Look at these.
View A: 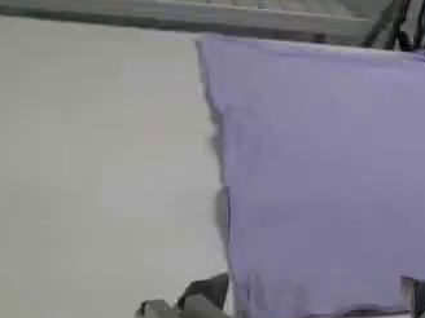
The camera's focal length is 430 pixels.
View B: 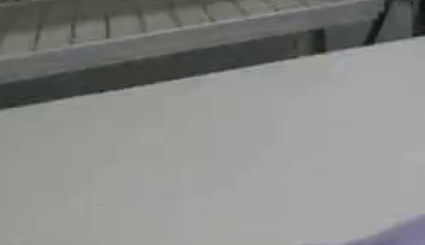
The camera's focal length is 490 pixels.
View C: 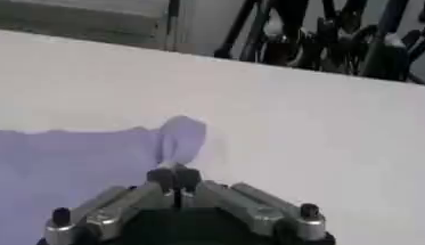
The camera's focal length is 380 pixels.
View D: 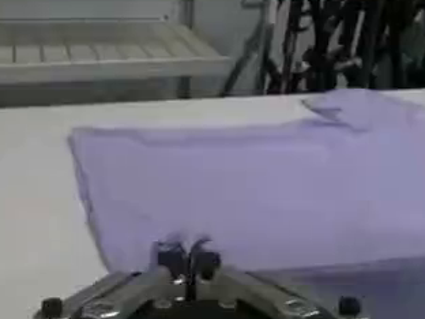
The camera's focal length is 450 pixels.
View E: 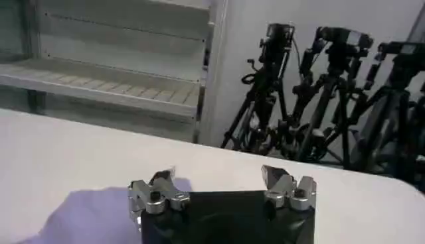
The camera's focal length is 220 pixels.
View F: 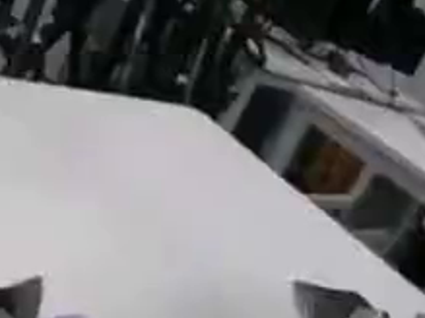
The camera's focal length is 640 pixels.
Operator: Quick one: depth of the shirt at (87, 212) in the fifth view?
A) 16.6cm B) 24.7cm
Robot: B) 24.7cm
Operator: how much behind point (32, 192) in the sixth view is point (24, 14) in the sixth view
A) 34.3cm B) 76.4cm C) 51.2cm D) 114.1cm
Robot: B) 76.4cm
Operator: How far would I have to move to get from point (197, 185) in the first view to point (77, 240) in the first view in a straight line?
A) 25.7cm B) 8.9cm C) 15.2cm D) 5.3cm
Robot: B) 8.9cm
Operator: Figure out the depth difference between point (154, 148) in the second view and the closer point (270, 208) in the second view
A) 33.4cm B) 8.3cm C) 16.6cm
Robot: B) 8.3cm
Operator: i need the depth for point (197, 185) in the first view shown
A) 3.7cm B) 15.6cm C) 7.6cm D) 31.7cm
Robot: D) 31.7cm
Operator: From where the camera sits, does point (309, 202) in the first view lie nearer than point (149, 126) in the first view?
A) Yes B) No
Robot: A) Yes
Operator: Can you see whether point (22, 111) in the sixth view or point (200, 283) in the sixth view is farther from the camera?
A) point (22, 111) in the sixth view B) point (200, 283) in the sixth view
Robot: A) point (22, 111) in the sixth view
